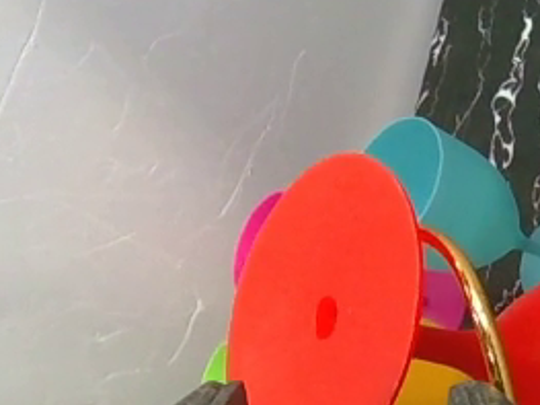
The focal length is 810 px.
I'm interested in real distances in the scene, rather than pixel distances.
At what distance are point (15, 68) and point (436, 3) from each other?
0.383 m

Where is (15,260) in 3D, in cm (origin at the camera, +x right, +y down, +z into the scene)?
(-18.2, 4.4, 61.3)

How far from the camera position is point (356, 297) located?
168 millimetres

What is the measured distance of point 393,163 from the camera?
502 mm

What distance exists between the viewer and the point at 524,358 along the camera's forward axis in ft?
0.650

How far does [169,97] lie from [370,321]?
526mm

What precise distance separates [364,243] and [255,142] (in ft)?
1.774

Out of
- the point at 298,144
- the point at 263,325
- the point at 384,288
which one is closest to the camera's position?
the point at 384,288

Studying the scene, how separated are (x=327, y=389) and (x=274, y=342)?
0.028m

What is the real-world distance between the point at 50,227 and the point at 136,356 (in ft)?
0.400

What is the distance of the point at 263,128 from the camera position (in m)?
0.708

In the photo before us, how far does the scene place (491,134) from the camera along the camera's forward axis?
0.648 metres

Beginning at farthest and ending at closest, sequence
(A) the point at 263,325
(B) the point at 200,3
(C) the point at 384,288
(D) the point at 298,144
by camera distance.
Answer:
(D) the point at 298,144, (B) the point at 200,3, (A) the point at 263,325, (C) the point at 384,288

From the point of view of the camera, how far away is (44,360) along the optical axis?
623 mm

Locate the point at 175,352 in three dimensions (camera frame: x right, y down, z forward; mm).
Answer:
(-77, 124, 673)

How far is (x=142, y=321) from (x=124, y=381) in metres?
0.049

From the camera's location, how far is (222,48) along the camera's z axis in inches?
27.11

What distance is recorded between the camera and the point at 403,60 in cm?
77.2

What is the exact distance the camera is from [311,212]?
7.54 inches

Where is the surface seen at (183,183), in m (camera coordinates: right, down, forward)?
(-0.067, -0.013, 0.674)

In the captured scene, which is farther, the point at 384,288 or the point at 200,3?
the point at 200,3

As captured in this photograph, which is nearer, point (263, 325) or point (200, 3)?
point (263, 325)
